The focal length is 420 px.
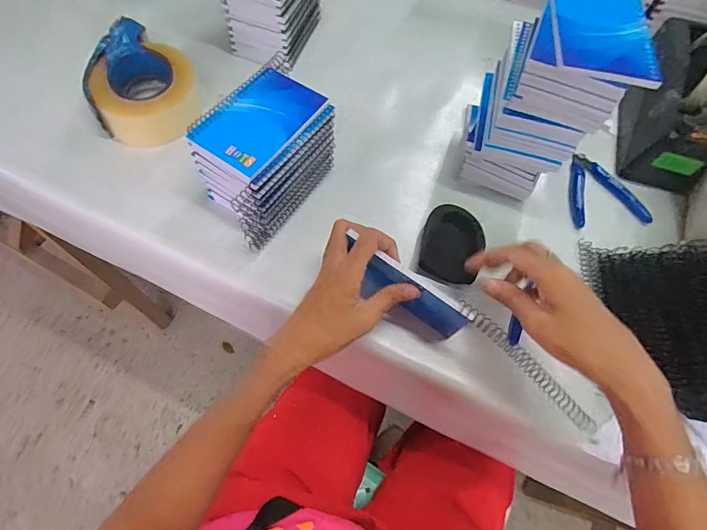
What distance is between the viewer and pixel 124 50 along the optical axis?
1.576ft

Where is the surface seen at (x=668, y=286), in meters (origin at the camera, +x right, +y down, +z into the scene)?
(0.300, 0.021, 0.444)

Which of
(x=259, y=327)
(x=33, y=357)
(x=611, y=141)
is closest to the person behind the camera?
(x=259, y=327)

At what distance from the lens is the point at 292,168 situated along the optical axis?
424 mm

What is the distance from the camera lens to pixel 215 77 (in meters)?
0.551

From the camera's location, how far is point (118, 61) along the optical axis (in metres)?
0.477

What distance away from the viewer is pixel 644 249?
0.470 metres

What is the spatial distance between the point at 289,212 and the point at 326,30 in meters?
0.311

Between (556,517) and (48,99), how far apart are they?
134.6cm

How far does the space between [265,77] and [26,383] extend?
109.3 cm

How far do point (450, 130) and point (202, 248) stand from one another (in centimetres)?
34.7

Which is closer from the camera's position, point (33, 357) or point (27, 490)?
point (27, 490)

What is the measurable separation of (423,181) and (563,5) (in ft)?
0.675

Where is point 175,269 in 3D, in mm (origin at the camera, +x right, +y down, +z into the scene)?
(-212, 6, 476)

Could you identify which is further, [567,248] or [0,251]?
[0,251]

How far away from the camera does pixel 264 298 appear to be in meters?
0.458

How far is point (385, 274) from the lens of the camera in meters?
0.432

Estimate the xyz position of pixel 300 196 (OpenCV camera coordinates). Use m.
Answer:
(-0.062, -0.078, 0.471)

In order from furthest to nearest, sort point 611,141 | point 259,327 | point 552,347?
point 611,141
point 259,327
point 552,347

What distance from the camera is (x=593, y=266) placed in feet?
1.580

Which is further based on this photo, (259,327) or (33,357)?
(33,357)

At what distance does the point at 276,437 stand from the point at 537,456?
0.307m

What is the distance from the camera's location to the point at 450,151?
21.58 inches
